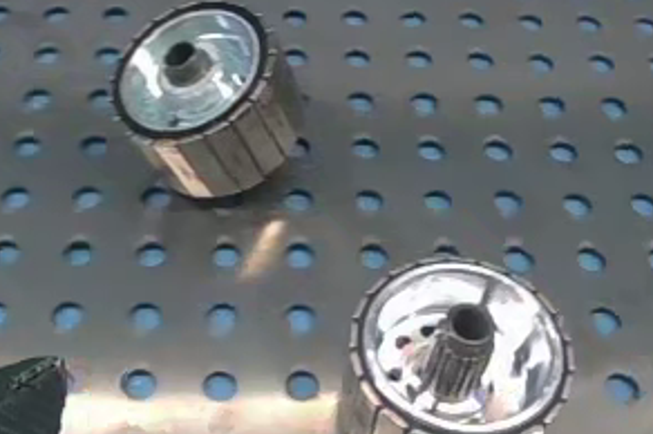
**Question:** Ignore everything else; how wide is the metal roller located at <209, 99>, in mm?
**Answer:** 39 millimetres

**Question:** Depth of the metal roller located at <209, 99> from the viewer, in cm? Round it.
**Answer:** 21 centimetres

